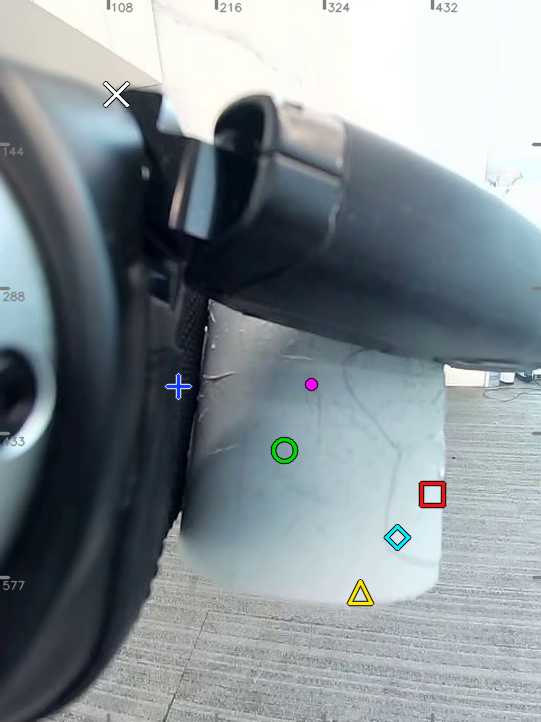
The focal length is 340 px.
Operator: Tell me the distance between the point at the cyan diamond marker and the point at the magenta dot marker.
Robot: 4.8 centimeters.
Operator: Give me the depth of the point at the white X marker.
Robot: 5.4 centimeters.
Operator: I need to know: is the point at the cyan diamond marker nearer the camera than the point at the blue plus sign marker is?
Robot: Nope.
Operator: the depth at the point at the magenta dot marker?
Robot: 9.3 centimeters.
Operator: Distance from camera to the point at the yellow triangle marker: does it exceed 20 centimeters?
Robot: Nope.
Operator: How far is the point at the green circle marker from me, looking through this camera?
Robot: 9.3 centimeters.
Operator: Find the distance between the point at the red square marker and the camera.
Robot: 9.6 centimeters.
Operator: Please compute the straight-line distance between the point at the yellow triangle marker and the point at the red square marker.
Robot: 3.2 centimeters.
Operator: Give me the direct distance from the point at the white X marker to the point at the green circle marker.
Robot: 8.2 centimeters.
